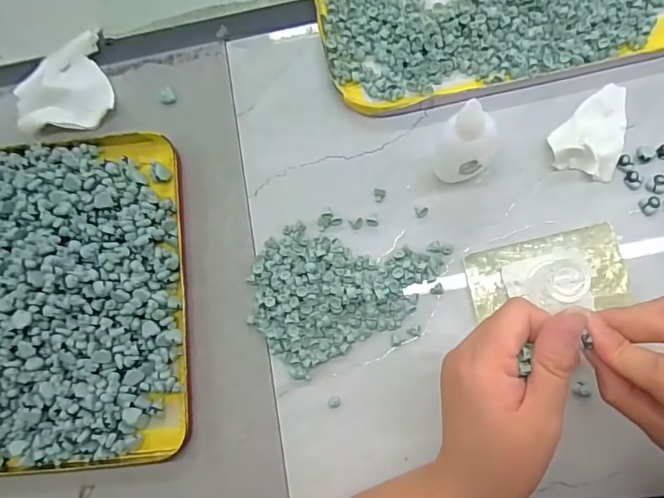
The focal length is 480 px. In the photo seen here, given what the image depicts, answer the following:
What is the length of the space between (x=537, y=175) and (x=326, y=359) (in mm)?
200

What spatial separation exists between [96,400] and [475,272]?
278 millimetres

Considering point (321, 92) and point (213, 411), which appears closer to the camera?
point (213, 411)

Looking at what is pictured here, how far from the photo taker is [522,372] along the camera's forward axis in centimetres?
21.4

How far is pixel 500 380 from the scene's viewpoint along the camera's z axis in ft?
0.668

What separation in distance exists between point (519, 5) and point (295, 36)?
0.169 meters

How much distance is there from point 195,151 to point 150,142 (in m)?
0.038

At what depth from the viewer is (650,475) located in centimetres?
27.6

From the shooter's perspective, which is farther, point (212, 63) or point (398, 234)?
point (212, 63)

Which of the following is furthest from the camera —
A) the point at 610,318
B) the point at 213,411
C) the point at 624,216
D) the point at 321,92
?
the point at 321,92

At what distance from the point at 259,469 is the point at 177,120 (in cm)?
27.1

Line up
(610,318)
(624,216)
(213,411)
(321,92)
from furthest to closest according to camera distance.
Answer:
(321,92) > (213,411) > (624,216) > (610,318)

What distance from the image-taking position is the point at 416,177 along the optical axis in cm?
35.5

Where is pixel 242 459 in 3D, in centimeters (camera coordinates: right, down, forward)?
(-6.2, 15.0, 33.7)

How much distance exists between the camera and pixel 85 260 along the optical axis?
362 millimetres

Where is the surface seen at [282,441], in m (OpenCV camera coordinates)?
(-0.034, 0.138, 0.336)

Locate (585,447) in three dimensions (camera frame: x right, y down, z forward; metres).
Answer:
(0.172, 0.134, 0.293)

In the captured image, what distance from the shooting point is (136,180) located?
384 millimetres

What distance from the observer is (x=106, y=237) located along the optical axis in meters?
0.372

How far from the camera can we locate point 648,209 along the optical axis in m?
0.312

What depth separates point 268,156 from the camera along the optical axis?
381mm

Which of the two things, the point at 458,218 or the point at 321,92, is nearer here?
the point at 458,218

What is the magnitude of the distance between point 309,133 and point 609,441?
30.8 cm
